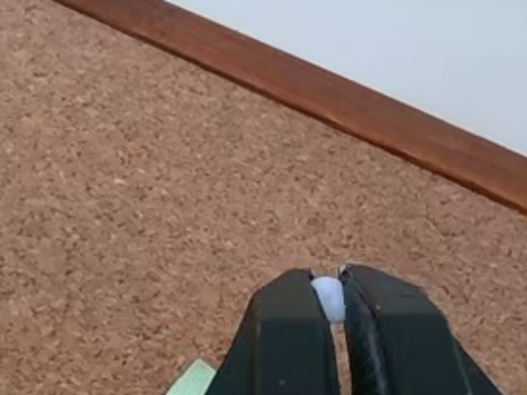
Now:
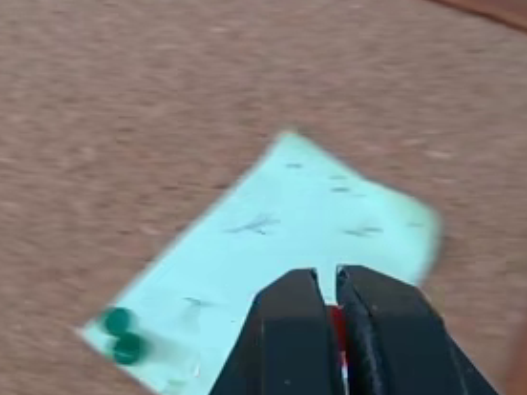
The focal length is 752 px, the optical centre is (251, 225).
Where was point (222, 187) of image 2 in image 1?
out of view
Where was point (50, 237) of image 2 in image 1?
out of view
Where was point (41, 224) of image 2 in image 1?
out of view
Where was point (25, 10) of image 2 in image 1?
out of view
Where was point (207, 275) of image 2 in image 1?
out of view
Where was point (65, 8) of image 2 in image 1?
out of view
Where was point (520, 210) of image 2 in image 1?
out of view
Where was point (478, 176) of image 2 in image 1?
out of view
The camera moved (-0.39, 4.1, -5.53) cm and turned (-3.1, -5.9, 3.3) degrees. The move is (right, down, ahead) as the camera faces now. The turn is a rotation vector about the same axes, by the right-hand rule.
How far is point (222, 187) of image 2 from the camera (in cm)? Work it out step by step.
Same point in image 1: out of view, so can't triangulate
Depth by eye ≈ 18.8 cm
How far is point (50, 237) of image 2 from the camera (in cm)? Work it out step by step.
Same point in image 1: out of view, so can't triangulate
Depth by eye ≈ 17.8 cm
